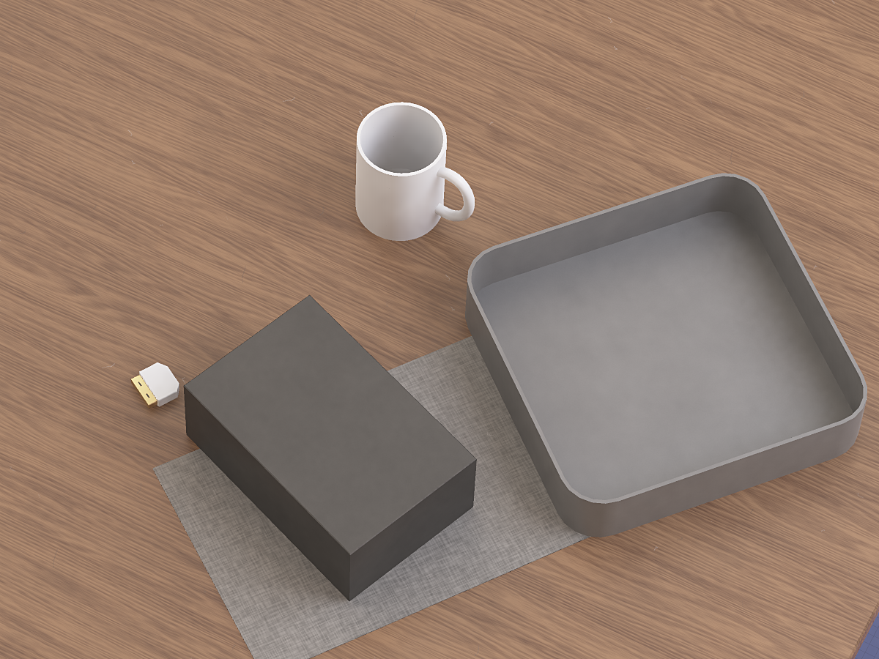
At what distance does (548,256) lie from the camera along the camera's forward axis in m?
3.402

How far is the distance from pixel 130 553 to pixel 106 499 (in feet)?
0.193

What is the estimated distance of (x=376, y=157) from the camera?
3.438 meters

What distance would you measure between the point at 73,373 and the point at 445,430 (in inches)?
13.94

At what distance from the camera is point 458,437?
331.9 centimetres

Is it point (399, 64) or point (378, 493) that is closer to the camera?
point (378, 493)

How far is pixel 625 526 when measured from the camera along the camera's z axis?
10.717 feet

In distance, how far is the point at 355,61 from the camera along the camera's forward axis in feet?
11.595

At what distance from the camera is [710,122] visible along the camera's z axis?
3.508 meters

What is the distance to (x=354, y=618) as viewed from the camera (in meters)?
3.220

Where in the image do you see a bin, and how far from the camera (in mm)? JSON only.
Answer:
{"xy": [664, 354], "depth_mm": 3367}

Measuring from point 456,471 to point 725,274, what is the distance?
1.198ft

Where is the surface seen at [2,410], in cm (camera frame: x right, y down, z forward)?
(-38.5, 7.1, 332.2)

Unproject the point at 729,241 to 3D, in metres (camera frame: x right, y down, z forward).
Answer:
(0.264, -0.080, 3.433)

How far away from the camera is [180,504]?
3275mm

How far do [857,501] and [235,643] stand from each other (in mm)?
559

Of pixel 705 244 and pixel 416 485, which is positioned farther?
pixel 705 244

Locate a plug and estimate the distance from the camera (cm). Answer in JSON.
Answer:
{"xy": [156, 385], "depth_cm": 332.6}

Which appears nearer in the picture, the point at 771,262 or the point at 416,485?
the point at 416,485
